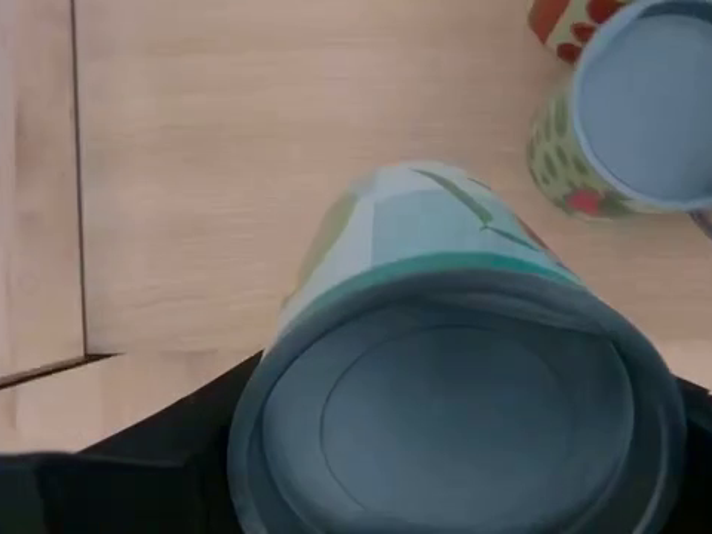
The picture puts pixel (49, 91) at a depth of 217 mm.
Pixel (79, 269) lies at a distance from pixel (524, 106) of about 200 mm.
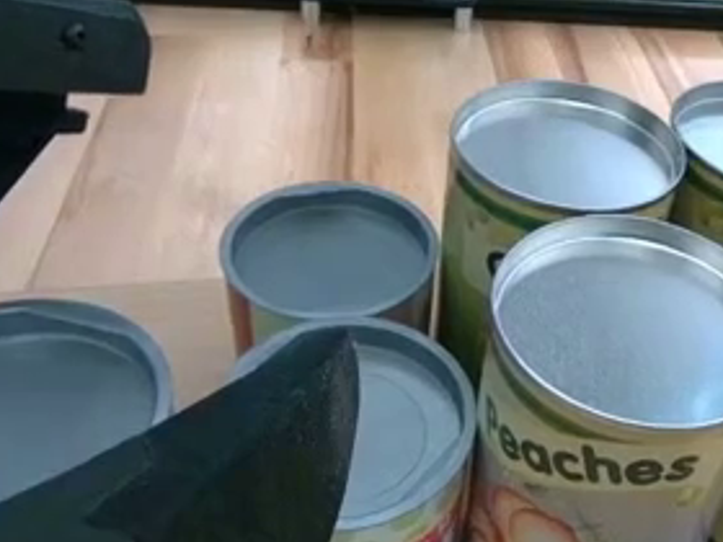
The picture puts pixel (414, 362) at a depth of 231 mm.
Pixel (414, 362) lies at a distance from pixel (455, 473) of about 38 mm.
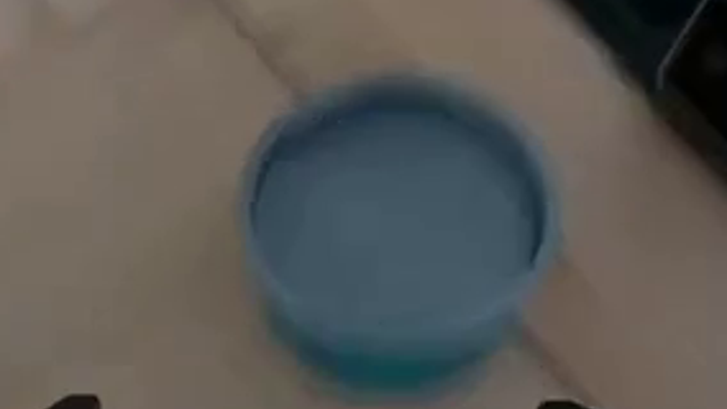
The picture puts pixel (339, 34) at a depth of 304 mm.
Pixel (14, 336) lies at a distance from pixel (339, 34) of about 161 mm.
